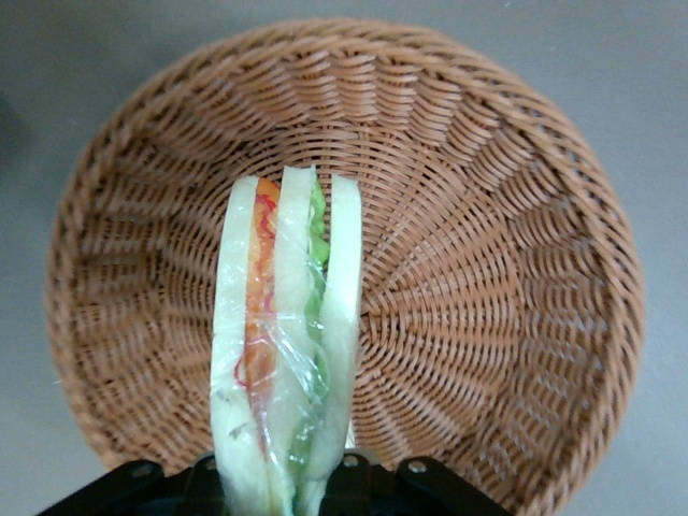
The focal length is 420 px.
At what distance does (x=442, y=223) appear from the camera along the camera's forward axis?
22.8 centimetres

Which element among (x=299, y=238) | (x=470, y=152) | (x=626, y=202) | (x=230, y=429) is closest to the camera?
(x=230, y=429)

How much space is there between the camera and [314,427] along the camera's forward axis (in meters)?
0.12

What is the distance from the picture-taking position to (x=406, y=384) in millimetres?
249

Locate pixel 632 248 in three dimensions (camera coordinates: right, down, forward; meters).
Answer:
(0.125, -0.006, 0.182)

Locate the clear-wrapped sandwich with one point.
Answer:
(286, 344)

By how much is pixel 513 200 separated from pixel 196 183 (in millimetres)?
172

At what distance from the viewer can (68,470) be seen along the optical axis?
30.0cm

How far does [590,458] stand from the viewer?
20.2 centimetres

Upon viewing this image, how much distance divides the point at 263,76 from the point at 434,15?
102 mm

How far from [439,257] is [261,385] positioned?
0.14m

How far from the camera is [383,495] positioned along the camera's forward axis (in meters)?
0.10

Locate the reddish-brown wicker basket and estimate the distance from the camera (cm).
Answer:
[484, 270], 23.0 cm

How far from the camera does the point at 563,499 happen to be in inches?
8.13

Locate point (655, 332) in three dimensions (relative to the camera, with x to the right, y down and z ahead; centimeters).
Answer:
(18.4, 4.1, 24.7)

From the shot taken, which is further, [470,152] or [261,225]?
[470,152]

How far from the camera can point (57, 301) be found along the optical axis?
0.700 feet

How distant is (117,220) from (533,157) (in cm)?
20.8

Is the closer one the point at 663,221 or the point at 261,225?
the point at 261,225
